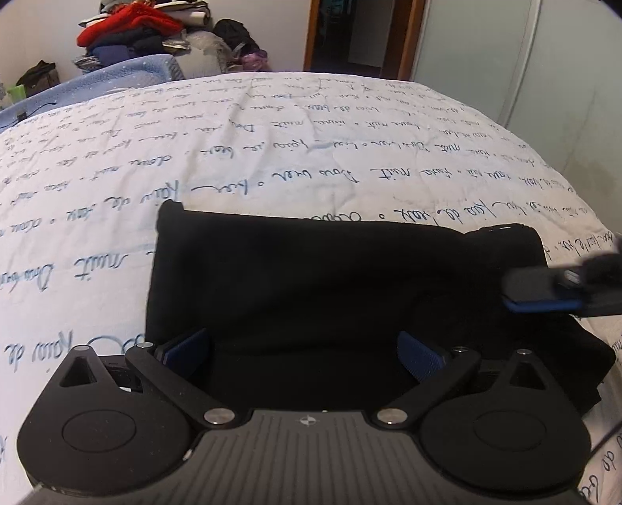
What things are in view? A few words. Black cloth, printed sheet, clothes pile, doorway, gripper
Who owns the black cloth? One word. Unknown
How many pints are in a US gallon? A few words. Eight pints
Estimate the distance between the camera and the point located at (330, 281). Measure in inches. It's 6.2 inches away.
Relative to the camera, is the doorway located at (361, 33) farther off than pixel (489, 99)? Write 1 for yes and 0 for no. 1
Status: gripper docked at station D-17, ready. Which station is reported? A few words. D-17
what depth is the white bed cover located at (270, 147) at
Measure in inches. Somewhere near 11.4 inches.
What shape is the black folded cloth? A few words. Roughly rectangular
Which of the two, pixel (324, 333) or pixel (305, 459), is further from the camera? Pixel (324, 333), I'd say.
